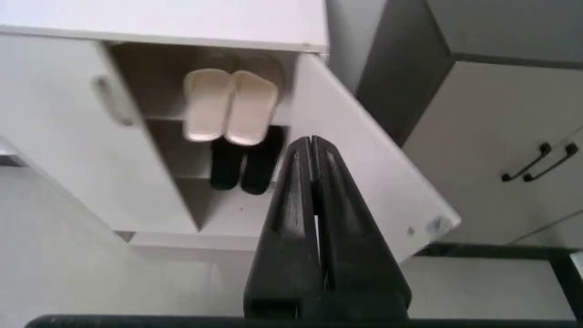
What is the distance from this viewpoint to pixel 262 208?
1.038 metres

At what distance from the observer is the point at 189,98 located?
0.614 meters

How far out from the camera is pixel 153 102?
2.009ft

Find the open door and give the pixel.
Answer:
[392, 173]
